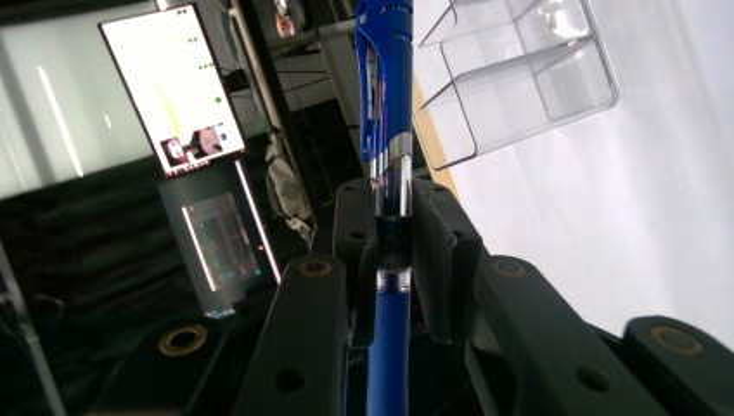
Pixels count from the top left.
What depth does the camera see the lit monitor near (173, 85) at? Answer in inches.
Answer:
53.1 inches
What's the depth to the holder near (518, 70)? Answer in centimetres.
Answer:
20.6 centimetres
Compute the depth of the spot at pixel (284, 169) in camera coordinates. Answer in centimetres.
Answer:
112.4 centimetres
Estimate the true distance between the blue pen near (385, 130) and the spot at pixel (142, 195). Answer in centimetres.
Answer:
214.8 centimetres
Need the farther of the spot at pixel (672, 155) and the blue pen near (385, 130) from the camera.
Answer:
The spot at pixel (672, 155)
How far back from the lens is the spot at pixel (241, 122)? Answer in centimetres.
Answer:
141.9 centimetres
